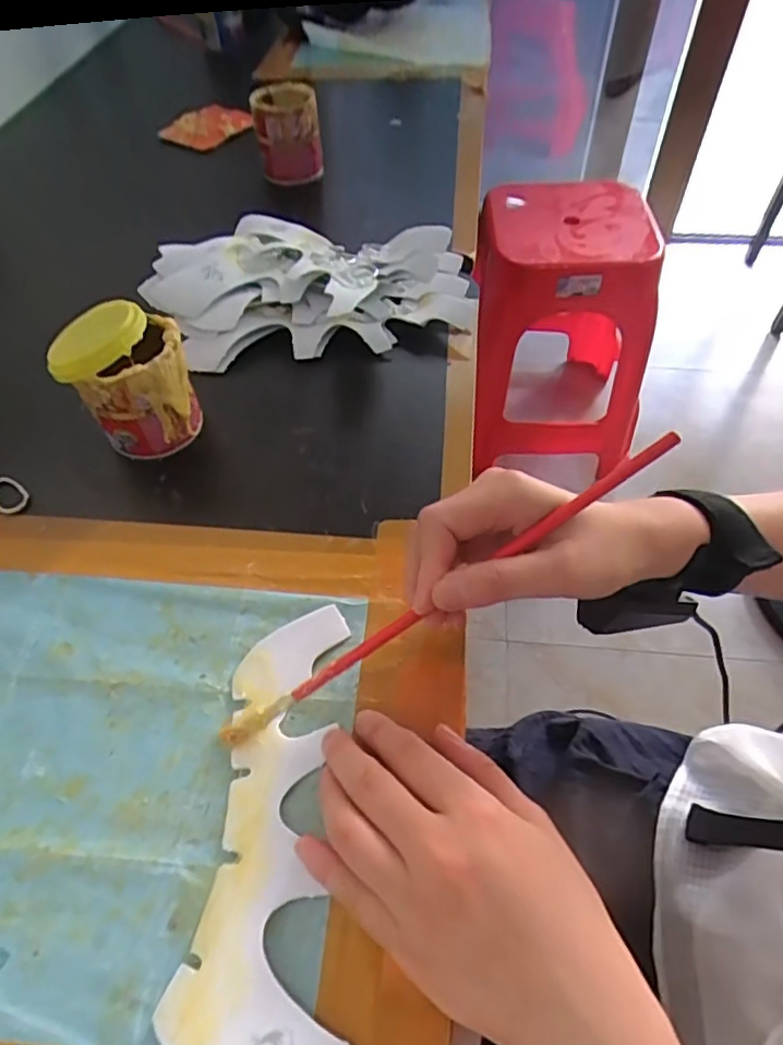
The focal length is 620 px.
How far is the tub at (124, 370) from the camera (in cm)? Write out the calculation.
Edges: (79, 315), (191, 443)
Actual size parallel to the image plane: about 11.1 cm
Size in the image = sqrt((191 - 79)^2 + (443 - 315)^2) = 170 px
Depth = focal length * actual size / size in the image = 620 * 11.1 / 170 = 40.5 cm
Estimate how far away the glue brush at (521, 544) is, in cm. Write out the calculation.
Edges: (222, 740), (680, 435)
Actual size parallel to the image plane: about 25.4 cm
Size in the image = sqrt((680 - 222)^2 + (740 - 435)^2) = 550 px
Depth = focal length * actual size / size in the image = 620 * 25.4 / 550 = 28.6 cm
